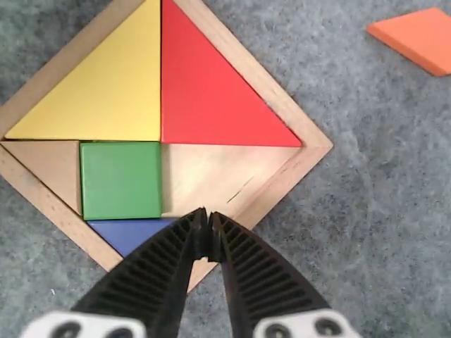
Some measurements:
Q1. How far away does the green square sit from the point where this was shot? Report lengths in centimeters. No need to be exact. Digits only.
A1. 15

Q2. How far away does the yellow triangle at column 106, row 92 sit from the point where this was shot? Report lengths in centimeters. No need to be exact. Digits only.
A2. 15

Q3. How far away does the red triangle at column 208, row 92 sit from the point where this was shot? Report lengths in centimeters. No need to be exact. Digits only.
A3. 15

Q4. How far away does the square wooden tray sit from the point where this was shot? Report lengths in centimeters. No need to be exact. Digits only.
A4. 16

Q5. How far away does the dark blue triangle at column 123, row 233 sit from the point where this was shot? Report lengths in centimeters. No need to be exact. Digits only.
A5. 16

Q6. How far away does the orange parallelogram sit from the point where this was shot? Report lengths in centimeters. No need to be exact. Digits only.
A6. 17

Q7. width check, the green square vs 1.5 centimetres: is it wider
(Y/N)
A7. Y.

